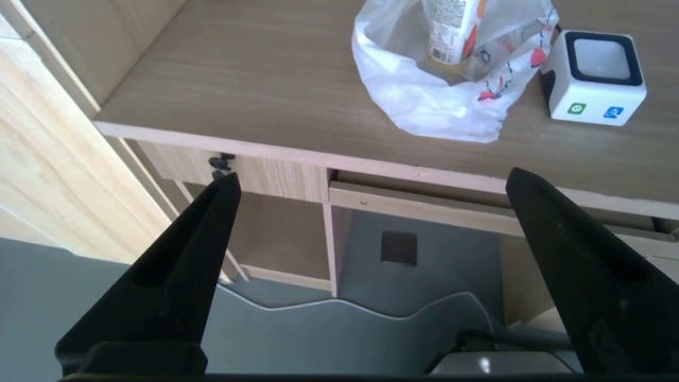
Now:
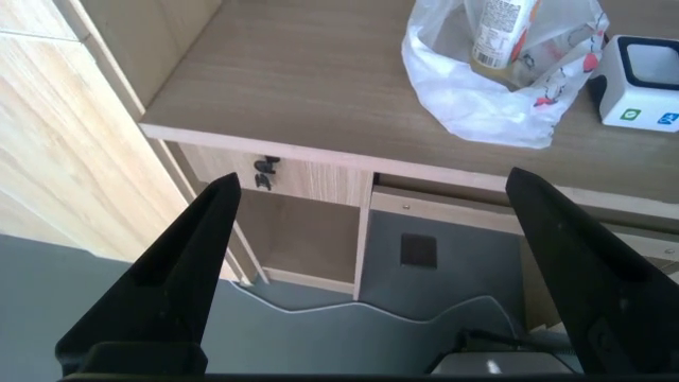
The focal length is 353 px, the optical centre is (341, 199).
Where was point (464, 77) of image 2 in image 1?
[409, 73]
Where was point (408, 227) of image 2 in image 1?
[386, 224]
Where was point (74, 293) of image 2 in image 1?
[55, 292]
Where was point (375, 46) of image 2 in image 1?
[333, 43]
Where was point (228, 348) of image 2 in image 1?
[207, 346]
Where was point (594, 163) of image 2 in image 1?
[540, 157]
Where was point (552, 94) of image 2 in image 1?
[495, 89]
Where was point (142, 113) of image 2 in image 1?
[97, 111]
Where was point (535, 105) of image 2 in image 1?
[479, 99]
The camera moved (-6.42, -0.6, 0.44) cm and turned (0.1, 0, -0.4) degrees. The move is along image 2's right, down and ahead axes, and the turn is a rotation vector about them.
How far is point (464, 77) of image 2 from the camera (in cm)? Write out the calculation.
Match in image 1: (409, 73)
Lens distortion: small
Without the rotation = (409, 73) rotated by (-0.1, 0, 0.4) degrees = (410, 74)
Disparity in x = 410 - 464 = -54 px
Pixels from centre = 410 - 341 = 69 px
Depth = (focal length * move right - pixels from centre * move ahead) / disparity = (353 * (-6.42) - 69 * 0.44) / (-54) = (-2266.26 - 30.36) / (-54) = -2296.62 / (-54) = 42.5 cm
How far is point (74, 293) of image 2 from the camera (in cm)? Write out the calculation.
Match in image 1: (55, 292)
Lens distortion: small
Without the rotation = (55, 292) rotated by (-0.1, 0, 0.4) degrees = (54, 291)
Disparity in x = 54 - 74 = -20 px
Pixels from centre = 54 - 341 = -287 px
Depth = (focal length * move right - pixels from centre * move ahead) / disparity = (353 * (-6.42) - (-287) * 0.44) / (-20) = (-2266.26 - (-126.28)) / (-20) = -2139.98 / (-20) = 107.0 cm
